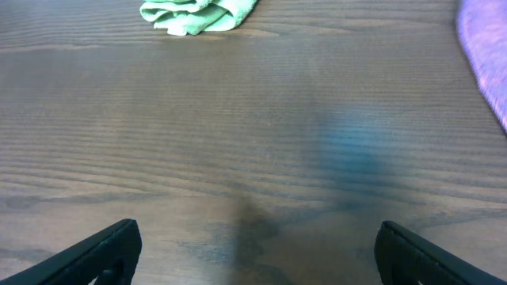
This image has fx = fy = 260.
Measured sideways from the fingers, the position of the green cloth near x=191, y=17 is 7 cm left.
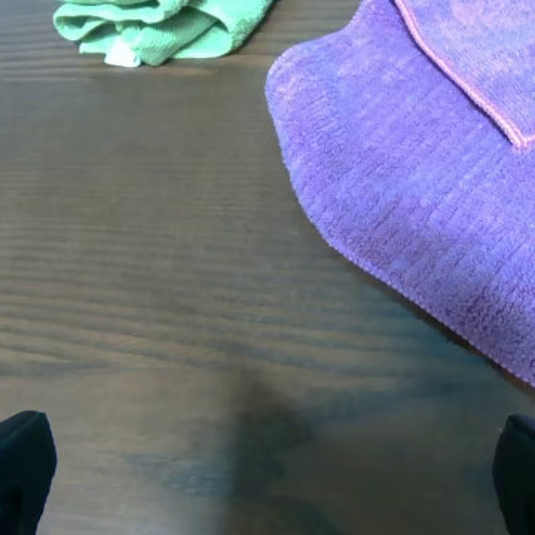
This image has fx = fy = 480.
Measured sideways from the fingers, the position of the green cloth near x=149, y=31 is 7 cm left.
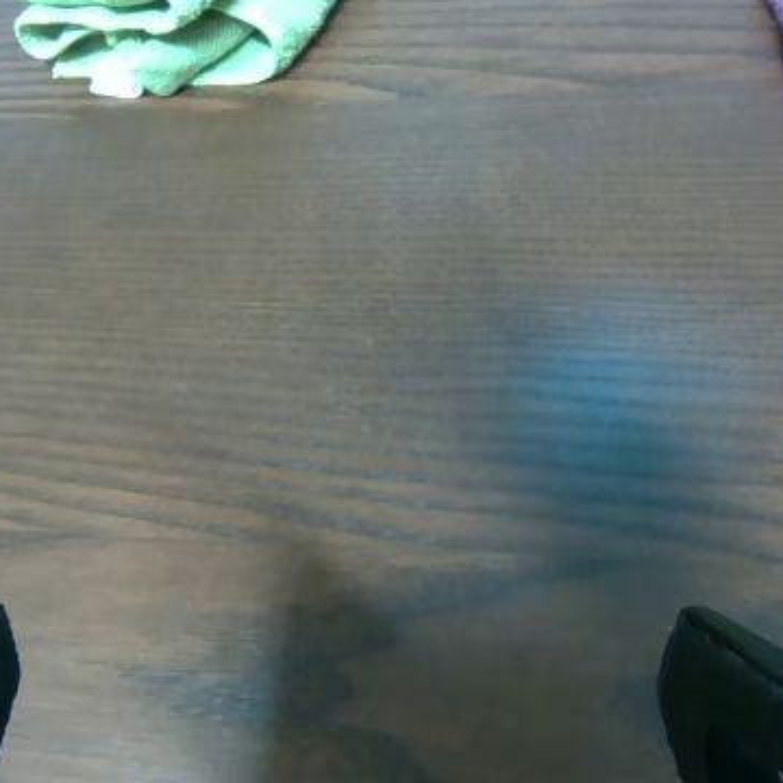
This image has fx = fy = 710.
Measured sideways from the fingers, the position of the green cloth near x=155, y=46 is 7 cm left.
